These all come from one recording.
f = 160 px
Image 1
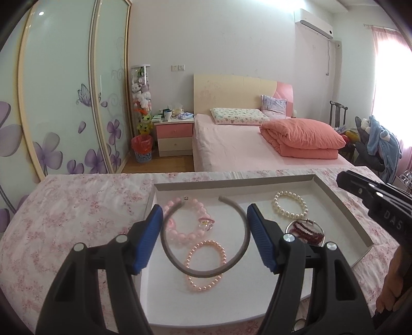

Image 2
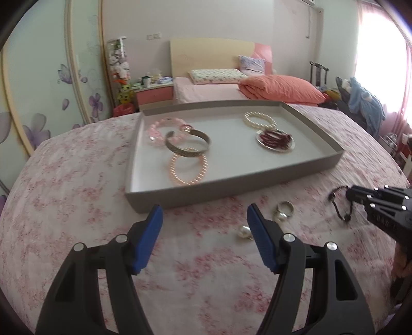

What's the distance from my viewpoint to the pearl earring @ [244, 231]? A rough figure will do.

~5 in

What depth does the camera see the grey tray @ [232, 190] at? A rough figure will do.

~7 in

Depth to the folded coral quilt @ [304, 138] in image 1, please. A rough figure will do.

~39 in

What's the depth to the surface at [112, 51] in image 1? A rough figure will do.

~44 in

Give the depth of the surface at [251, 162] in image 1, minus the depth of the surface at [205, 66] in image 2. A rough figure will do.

-31 in

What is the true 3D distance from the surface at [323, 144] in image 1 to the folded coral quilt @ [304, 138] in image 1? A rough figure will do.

~8 in

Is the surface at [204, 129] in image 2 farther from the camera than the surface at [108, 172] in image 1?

nope

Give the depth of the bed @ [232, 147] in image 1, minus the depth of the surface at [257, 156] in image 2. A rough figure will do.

38 in

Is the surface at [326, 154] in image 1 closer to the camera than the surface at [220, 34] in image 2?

yep

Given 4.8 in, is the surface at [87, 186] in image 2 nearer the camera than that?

nope

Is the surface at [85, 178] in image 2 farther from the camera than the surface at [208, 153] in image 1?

nope

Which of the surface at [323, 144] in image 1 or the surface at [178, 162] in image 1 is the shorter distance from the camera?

the surface at [323, 144] in image 1

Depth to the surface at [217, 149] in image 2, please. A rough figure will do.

~9 in

